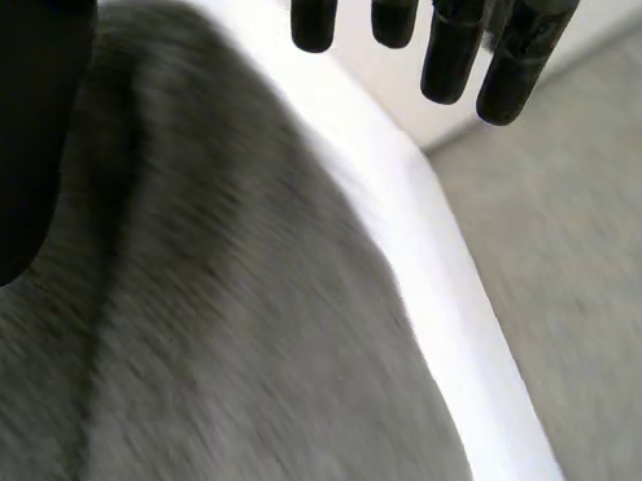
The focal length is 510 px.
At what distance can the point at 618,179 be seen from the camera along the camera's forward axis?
678 mm

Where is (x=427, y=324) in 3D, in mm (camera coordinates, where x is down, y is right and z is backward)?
(73, 91, -448)

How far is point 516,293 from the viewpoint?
700 mm

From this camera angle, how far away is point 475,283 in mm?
701

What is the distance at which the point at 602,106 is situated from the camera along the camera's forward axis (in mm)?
734

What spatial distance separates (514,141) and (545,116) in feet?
0.187

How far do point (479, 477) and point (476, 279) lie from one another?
0.375 metres

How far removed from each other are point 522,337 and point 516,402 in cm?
12.1

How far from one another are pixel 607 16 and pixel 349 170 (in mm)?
521

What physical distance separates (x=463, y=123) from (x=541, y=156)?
0.473 feet

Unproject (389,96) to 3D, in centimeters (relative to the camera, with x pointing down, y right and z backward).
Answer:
(-21.9, 10.4, -77.9)

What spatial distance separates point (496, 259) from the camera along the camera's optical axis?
740 mm

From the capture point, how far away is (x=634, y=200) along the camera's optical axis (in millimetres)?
655

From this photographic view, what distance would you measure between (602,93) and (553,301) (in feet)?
1.033

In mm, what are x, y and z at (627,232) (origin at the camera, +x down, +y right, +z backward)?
(-10, 375, -645)

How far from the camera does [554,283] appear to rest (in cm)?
67.4

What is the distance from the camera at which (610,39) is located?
763 millimetres

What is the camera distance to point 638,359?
582mm
